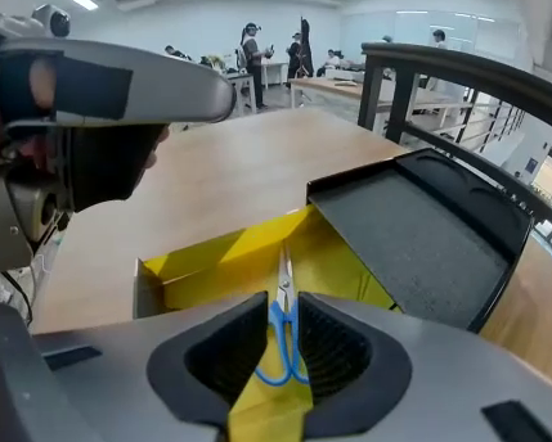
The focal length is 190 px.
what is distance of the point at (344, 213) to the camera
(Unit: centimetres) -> That's 19.4 centimetres.
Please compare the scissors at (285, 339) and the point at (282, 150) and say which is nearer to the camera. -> The scissors at (285, 339), by the look of it.
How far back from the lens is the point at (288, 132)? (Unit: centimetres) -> Maybe 50.2 centimetres.
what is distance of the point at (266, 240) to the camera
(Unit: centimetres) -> 23.7 centimetres.
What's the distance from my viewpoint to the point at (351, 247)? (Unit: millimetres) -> Around 167 millimetres.
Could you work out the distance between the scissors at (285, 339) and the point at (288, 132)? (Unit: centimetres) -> I get 48.7 centimetres.
